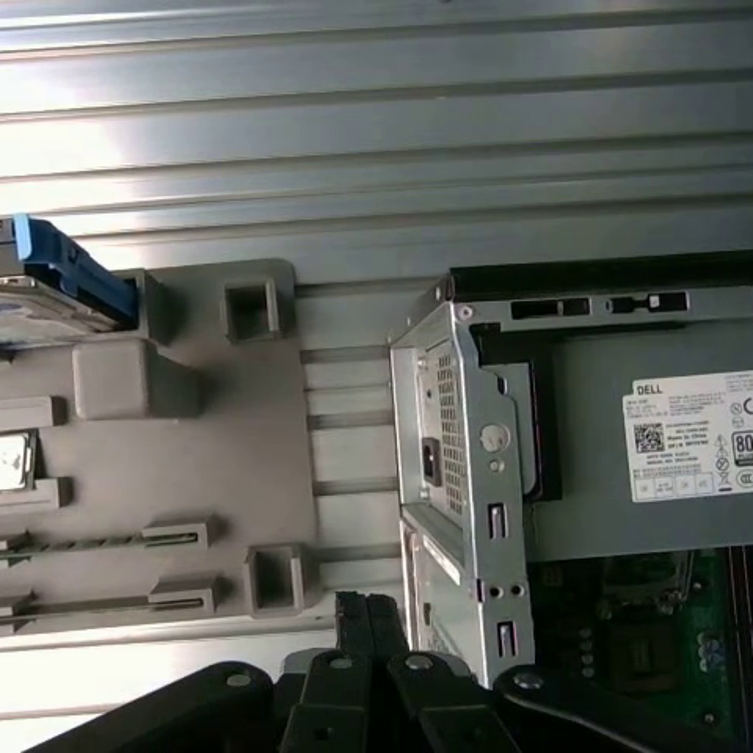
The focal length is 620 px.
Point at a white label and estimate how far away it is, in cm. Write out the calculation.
Position in the image: (741, 432)
Edges: (721, 373), (732, 493)
Size in pixels = √((732 - 721)² + (493 - 373)²) = 121 px
Real size ≈ 4.2 cm
Depth = focal length · real size / size in pixels = 620 · 4.2 / 121 = 21.5 cm
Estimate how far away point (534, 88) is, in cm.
38.2
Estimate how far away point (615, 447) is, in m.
0.21
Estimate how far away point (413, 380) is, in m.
0.36
